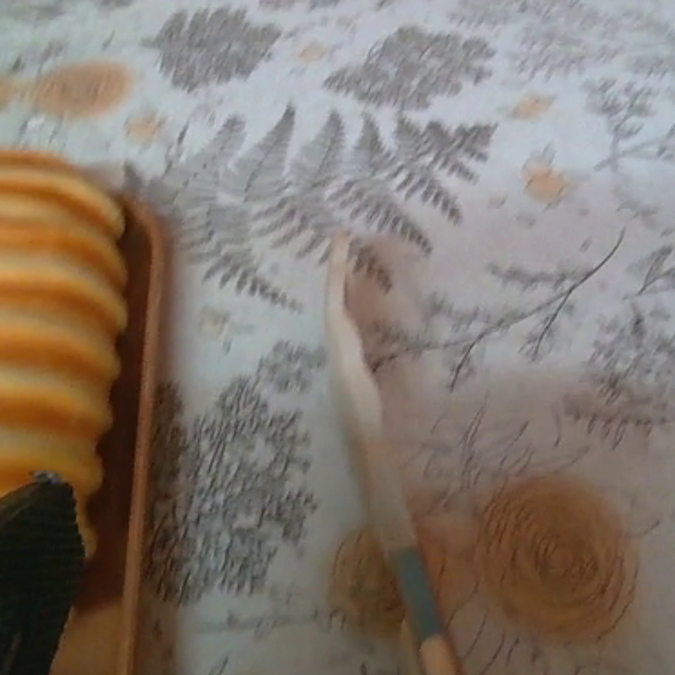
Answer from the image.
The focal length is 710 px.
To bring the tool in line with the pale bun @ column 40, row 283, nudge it left.
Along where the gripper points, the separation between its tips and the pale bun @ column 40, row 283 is 0.083 m.
